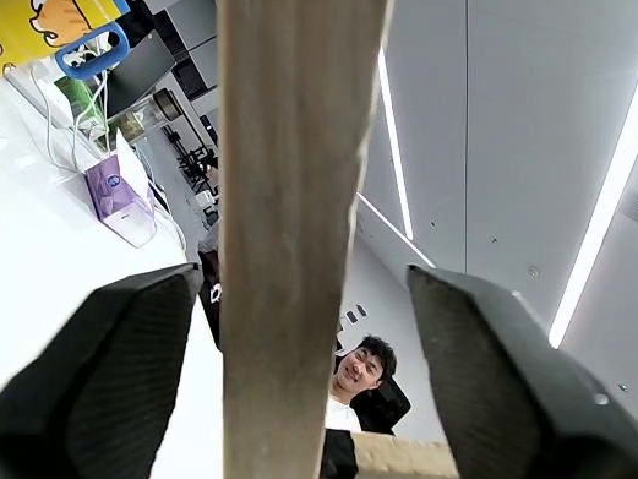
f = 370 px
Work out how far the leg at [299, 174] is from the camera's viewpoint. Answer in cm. 5.9
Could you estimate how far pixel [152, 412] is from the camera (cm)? 7.2
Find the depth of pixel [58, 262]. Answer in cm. 37.4
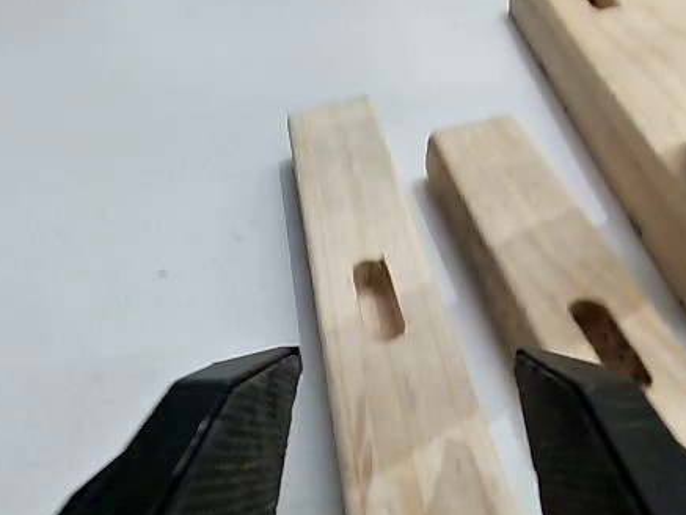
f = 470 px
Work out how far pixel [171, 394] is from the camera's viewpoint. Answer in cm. 7.1
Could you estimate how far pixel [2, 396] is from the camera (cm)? 15.8
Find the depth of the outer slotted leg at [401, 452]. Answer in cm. 10.7
